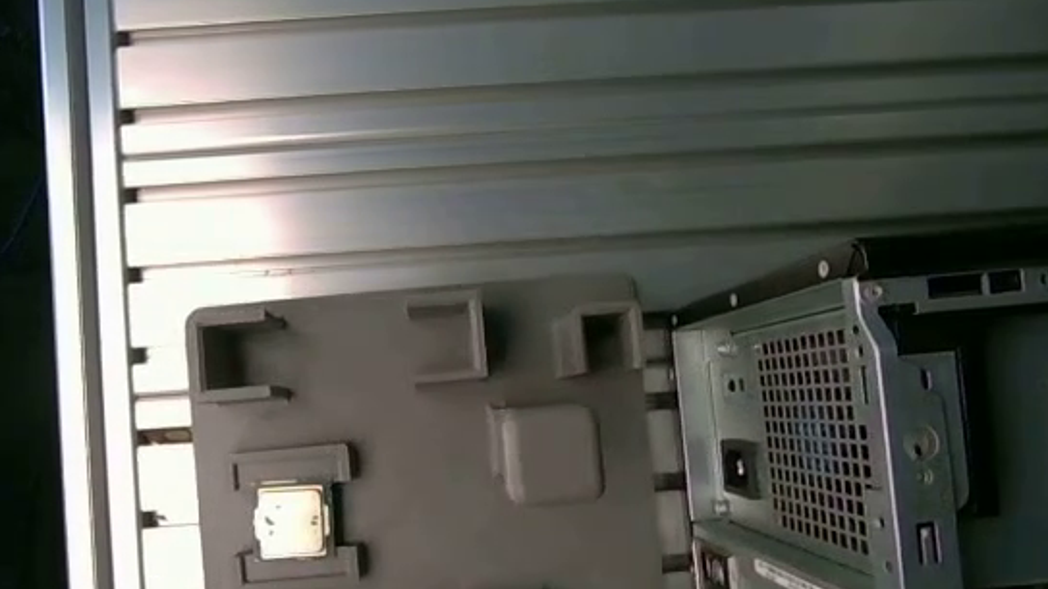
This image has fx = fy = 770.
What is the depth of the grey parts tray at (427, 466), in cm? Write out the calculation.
True span ≈ 21.7 cm
Edge pixels: (201, 533), (651, 498)
Span in the image = √((651 − 201)² + (533 − 498)²) = 451 px
Depth = focal length × true span ÷ span in the image = 770 × 21.7 ÷ 451 = 37.0 cm
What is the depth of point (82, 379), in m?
0.37
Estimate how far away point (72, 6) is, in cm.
37.8
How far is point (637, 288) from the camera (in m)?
0.38
